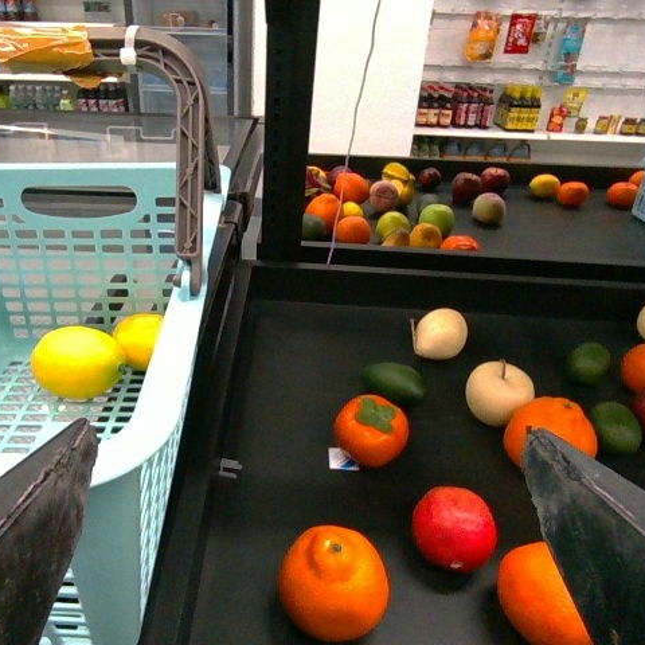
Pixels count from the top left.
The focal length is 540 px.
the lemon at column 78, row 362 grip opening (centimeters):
7.7
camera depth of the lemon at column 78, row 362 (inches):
17.8
